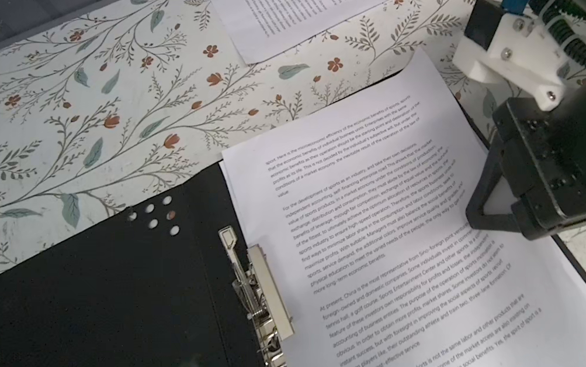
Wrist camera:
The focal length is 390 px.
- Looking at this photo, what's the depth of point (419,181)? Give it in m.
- 0.315 m from the camera.
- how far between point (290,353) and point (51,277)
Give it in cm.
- Approximately 21.4 cm.
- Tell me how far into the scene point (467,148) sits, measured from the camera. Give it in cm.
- It's 31.3 cm away.
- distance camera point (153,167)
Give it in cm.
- 41.0 cm or so.
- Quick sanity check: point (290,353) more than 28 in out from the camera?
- No.
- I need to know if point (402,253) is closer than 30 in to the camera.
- Yes.
